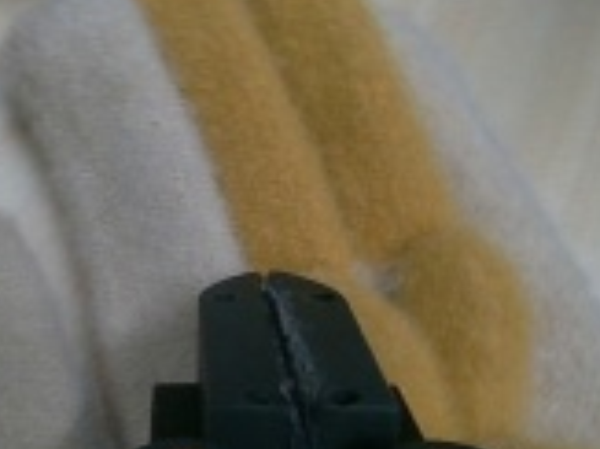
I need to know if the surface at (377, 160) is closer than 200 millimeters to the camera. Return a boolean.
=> true
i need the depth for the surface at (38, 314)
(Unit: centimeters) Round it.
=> around 9 centimeters
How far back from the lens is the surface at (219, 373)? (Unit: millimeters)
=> around 80 millimeters
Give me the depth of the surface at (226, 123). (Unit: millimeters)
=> around 112 millimeters
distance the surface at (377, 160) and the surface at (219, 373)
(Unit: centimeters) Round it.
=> around 5 centimeters
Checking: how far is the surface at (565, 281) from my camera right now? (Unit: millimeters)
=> around 114 millimeters
